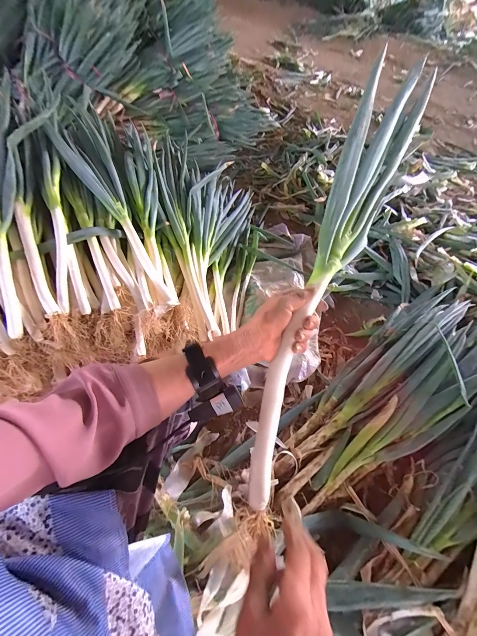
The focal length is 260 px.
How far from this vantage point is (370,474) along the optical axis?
2.210 feet

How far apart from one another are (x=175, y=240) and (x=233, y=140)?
100.1 centimetres

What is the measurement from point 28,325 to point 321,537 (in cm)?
87.4

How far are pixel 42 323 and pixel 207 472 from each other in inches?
21.78

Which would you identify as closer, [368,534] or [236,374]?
[368,534]

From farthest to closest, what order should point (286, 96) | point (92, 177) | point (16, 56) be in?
1. point (286, 96)
2. point (16, 56)
3. point (92, 177)

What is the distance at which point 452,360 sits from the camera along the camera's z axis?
2.499 ft

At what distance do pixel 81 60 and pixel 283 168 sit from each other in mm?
1022

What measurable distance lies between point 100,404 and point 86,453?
0.160 ft

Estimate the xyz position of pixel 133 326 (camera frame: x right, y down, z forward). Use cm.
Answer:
(-28.7, 2.3, 70.6)

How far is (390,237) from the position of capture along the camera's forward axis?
3.816 ft

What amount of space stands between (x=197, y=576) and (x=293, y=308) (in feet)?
1.826

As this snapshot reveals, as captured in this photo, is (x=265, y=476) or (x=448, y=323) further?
(x=448, y=323)

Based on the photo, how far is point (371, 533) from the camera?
59.7cm

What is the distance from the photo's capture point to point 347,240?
15.59 inches

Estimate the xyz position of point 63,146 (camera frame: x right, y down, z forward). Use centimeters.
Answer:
(-54.1, -53.3, 80.2)

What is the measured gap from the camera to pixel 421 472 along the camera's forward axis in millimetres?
668

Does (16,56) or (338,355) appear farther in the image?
(16,56)

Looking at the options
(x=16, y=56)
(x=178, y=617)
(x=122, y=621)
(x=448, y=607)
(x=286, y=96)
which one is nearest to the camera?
(x=122, y=621)

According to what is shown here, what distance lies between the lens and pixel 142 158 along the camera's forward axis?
93.5 centimetres

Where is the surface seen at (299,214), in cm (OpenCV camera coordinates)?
(30.5, -51.7, 129.5)

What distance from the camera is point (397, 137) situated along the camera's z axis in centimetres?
46.0

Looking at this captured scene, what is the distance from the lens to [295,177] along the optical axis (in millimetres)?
1395
